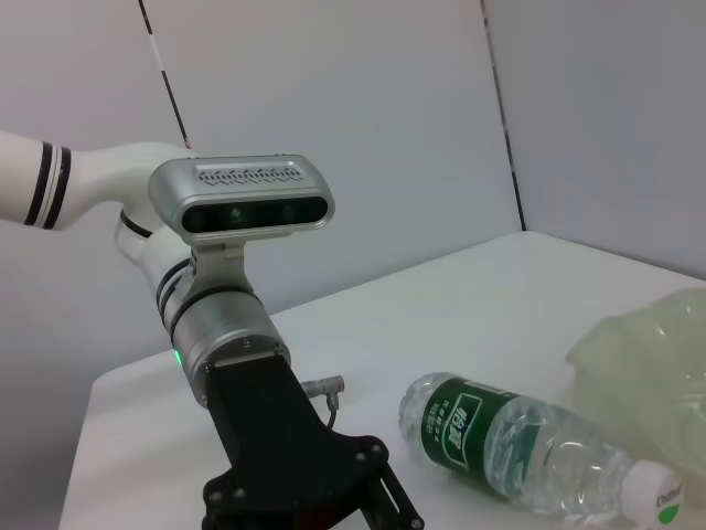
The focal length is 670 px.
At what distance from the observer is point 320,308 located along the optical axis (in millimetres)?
845

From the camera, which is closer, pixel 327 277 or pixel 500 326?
pixel 500 326

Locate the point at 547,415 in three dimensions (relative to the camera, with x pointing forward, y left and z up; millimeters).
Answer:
(380, -106, -84)

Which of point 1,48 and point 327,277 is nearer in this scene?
point 1,48

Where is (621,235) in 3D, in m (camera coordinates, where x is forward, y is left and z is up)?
(0.741, -0.288, 0.034)

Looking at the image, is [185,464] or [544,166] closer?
[185,464]

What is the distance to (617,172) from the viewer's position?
0.71 meters

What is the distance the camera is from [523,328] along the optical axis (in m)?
0.64

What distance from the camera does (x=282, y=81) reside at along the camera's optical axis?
2.613ft

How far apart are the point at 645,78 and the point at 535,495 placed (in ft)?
1.42

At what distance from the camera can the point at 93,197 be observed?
0.49 metres

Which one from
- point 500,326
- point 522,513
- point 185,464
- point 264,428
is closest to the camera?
point 264,428

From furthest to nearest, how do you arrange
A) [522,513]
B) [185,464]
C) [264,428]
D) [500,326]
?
[500,326] → [185,464] → [522,513] → [264,428]

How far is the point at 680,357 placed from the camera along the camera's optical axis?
1.535 feet

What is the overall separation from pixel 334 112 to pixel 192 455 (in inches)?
17.64

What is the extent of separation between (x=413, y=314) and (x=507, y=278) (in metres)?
0.12

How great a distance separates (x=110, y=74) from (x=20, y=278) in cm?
25.4

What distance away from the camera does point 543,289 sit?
0.72 metres

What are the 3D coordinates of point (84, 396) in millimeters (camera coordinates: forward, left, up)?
(826, 338, -160)

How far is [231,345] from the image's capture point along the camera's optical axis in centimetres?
37.2

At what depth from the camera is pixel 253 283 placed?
856mm

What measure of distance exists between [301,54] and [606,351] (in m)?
0.51

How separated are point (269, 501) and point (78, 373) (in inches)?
24.38
